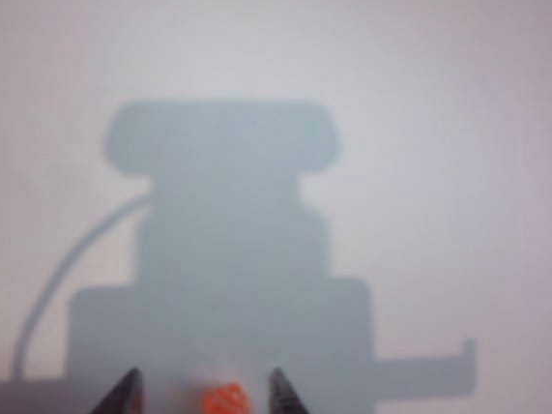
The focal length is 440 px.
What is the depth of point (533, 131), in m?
0.18
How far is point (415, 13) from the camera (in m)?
0.18
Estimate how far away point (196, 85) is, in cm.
16.6
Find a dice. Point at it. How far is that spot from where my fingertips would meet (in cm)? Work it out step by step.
Where the fingertips would meet: at (207, 368), depth ≈ 9.6 cm
Dice: at (224, 405), depth ≈ 15.1 cm
Ahead = object depth - fingertip depth = 15.1 - 9.6 = 5.5 cm
Right of the fingertips ≈ 0.1 cm
Down from the fingertips ≈ 3.4 cm
Total distance = √(ahead² + right² + down²) = √(5.5² + 0.1² + 3.4²) = 6.5 cm
